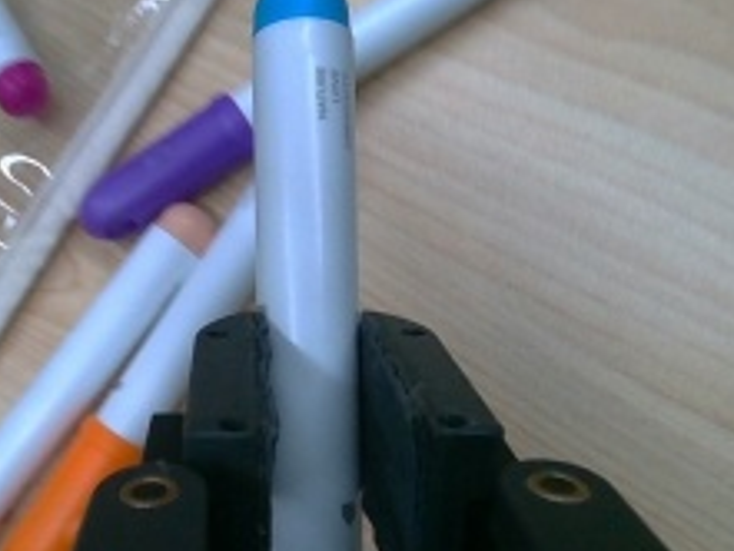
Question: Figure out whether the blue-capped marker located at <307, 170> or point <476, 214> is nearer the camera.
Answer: The blue-capped marker located at <307, 170>.

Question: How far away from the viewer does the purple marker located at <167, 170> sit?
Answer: About 0.170 meters.

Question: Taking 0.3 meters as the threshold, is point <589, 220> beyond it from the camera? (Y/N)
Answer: N.

